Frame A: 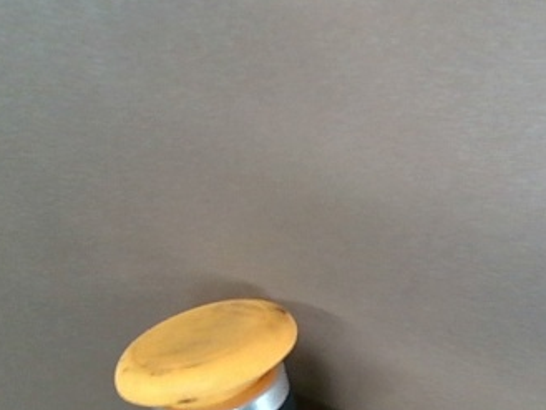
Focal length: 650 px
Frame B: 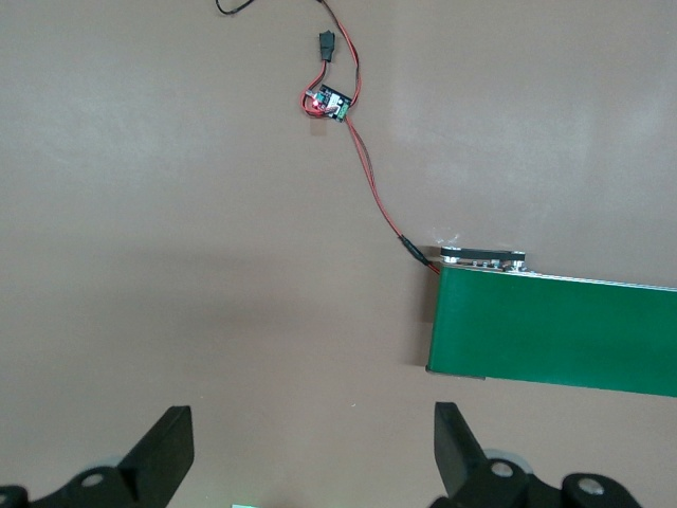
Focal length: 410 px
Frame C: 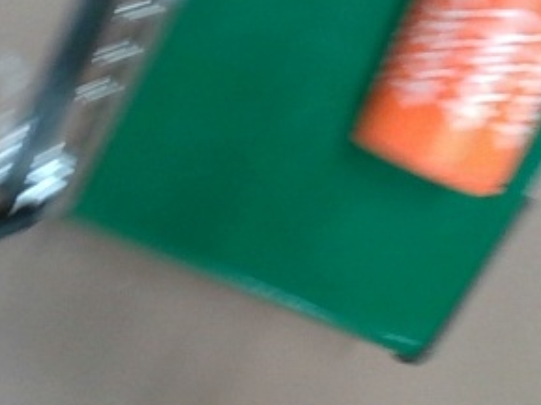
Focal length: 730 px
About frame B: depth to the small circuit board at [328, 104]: 579 mm.
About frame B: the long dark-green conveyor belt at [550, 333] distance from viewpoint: 552 mm.
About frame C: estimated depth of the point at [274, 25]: 229 mm.
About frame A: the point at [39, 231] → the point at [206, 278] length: 40 mm.
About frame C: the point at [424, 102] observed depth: 236 mm.
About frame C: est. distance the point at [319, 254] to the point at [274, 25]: 84 mm.
